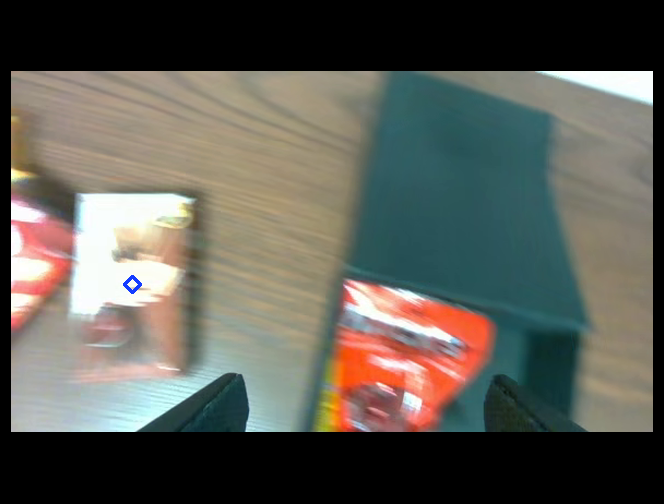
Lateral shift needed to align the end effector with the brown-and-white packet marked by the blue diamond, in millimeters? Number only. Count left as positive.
+181
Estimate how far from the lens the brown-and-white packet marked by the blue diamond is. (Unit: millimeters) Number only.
276
